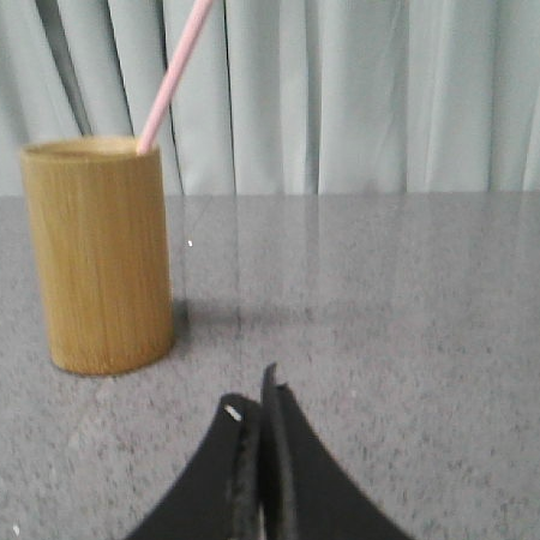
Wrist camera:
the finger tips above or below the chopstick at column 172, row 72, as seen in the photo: below
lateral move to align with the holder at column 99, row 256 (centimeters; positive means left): +8.8
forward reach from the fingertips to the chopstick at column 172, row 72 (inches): 9.5
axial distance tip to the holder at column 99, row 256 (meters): 0.217
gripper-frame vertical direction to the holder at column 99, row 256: down
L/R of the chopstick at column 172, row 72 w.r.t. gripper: left
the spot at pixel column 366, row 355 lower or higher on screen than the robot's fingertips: higher
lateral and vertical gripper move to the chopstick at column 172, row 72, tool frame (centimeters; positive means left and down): (+4.6, -6.0)
